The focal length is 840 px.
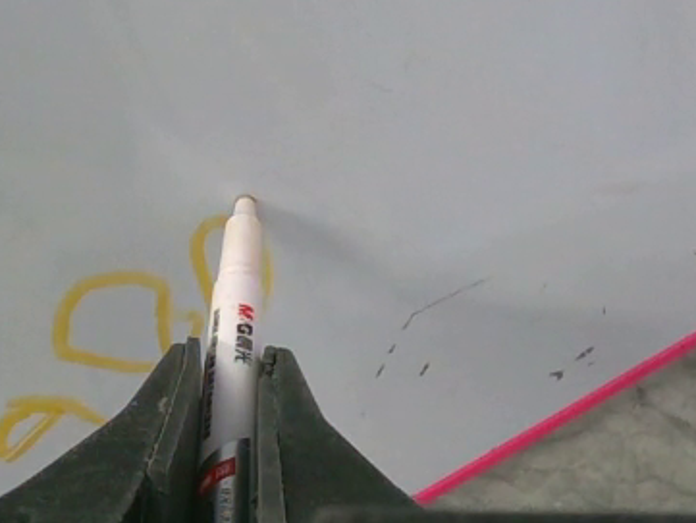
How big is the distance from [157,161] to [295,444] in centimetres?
9.2

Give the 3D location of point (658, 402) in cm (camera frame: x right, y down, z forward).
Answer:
(10.2, 4.7, 28.8)

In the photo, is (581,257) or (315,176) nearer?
(315,176)

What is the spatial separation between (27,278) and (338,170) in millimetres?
71

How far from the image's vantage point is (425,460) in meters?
0.258

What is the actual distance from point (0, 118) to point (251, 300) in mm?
59

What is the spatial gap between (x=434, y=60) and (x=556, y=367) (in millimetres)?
113

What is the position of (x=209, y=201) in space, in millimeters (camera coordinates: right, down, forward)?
(-31, -13, 180)

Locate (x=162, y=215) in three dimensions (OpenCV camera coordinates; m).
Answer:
(-0.040, -0.010, 0.178)

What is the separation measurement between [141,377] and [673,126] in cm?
14.3

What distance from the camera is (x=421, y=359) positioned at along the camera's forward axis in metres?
0.230

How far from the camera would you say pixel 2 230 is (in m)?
0.166

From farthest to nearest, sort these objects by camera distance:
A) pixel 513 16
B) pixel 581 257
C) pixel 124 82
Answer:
pixel 581 257 > pixel 513 16 > pixel 124 82

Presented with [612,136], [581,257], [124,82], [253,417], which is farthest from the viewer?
[581,257]

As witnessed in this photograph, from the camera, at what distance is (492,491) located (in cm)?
28.7

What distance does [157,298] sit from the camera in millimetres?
190

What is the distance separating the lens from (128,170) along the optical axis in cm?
16.9

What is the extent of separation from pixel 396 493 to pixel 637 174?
15.4cm

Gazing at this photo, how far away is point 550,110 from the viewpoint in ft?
0.640

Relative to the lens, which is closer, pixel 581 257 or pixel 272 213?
pixel 272 213

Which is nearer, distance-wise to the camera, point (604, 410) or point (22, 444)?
point (22, 444)

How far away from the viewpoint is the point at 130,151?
16.7 centimetres

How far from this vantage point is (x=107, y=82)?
0.518 ft
